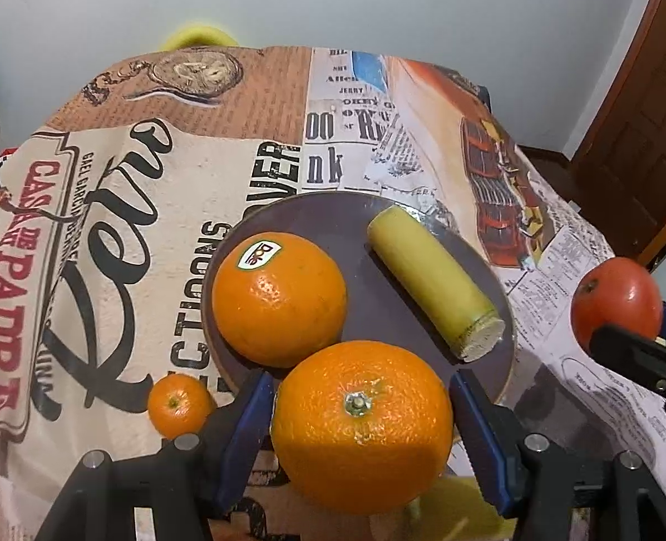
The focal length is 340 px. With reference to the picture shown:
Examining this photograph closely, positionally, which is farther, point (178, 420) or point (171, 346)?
point (171, 346)

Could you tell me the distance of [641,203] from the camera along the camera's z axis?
50.74 inches

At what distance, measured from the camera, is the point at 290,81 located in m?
0.41

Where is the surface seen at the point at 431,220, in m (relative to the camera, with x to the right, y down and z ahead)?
(0.077, -0.040, 0.262)

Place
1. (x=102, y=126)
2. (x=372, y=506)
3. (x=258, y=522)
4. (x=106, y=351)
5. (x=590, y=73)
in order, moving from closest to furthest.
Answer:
1. (x=372, y=506)
2. (x=258, y=522)
3. (x=106, y=351)
4. (x=102, y=126)
5. (x=590, y=73)

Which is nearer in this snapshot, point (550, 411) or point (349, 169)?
point (550, 411)

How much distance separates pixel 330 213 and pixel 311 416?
0.590 ft

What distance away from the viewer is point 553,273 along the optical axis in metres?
0.26

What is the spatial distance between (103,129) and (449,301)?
1.212ft

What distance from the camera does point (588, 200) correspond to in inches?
63.37

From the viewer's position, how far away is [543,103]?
1456 mm

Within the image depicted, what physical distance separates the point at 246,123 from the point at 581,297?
34.0 centimetres

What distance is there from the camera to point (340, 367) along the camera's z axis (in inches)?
4.11

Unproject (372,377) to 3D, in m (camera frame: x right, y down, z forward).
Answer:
(0.012, 0.033, 0.100)

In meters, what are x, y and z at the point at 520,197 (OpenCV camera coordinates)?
(0.206, -0.084, 0.334)

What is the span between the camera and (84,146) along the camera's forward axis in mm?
270

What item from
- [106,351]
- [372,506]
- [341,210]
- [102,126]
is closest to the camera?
[372,506]

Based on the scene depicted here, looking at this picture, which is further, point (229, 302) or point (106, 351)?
point (106, 351)

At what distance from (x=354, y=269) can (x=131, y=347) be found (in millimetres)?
151

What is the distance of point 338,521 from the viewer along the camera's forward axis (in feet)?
0.42

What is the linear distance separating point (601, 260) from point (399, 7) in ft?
3.92

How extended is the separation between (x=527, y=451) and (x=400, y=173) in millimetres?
291

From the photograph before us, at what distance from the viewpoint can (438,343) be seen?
0.20m
